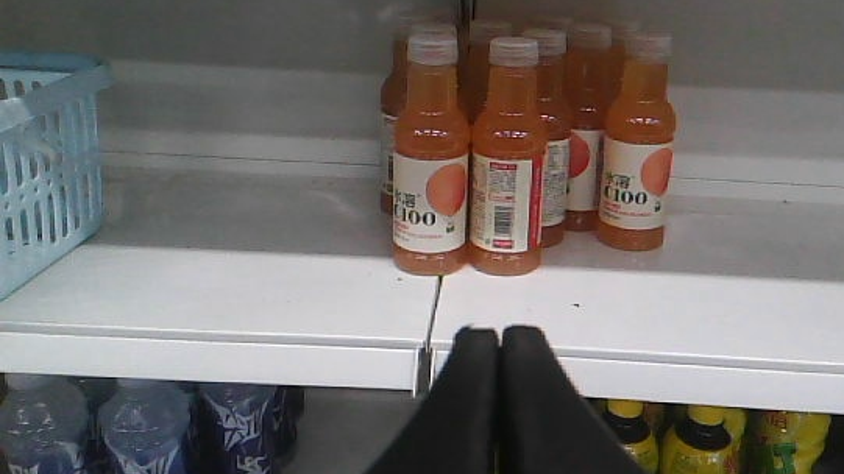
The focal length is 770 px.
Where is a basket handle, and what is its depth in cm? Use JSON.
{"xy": [33, 106], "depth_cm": 56.2}
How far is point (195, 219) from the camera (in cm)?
74.0
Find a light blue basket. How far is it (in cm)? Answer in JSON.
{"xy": [50, 156], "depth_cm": 60.9}
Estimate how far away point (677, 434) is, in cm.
66.6
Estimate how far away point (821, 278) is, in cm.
68.1
